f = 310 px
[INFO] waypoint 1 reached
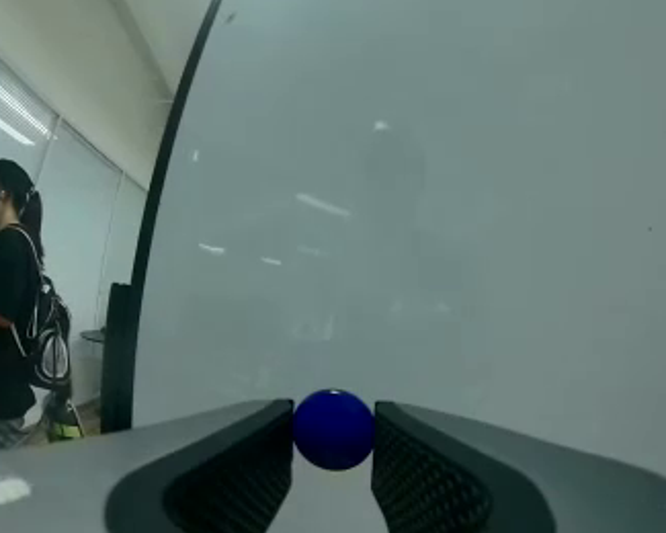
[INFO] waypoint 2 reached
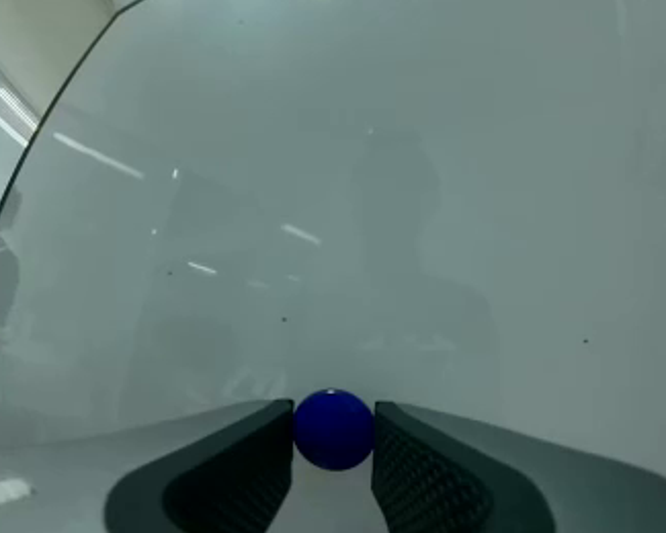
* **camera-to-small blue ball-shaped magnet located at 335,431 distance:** 10.3 centimetres
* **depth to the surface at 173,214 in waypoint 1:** 29.7 centimetres
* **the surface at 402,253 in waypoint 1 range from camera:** 21.8 centimetres
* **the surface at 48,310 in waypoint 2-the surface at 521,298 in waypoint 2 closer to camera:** the surface at 521,298 in waypoint 2
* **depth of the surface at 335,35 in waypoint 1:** 27.3 centimetres
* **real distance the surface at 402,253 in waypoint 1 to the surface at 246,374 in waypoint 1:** 15.6 centimetres
